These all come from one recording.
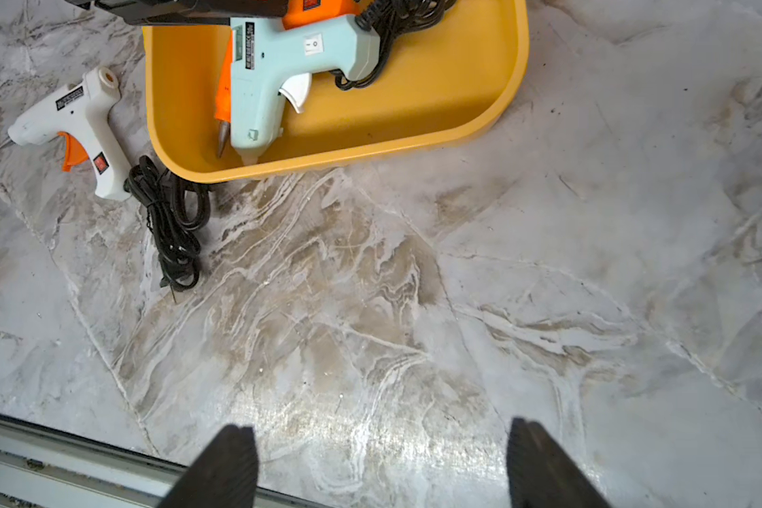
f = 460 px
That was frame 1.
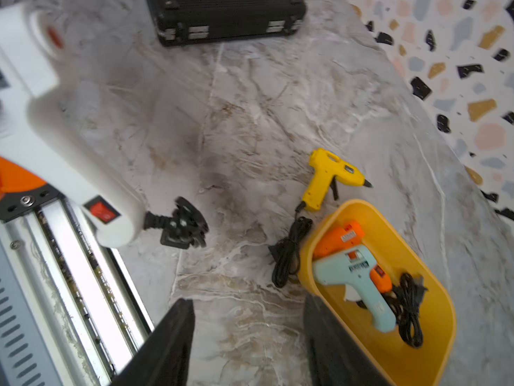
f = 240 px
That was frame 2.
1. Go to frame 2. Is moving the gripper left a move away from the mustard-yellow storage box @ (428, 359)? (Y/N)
Y
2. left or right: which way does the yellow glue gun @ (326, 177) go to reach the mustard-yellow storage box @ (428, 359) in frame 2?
right
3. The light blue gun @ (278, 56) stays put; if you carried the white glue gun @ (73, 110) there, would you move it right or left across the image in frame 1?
right
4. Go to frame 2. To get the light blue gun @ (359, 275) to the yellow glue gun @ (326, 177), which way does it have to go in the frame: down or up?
up
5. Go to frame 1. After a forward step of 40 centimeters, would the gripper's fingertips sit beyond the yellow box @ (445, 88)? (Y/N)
Y
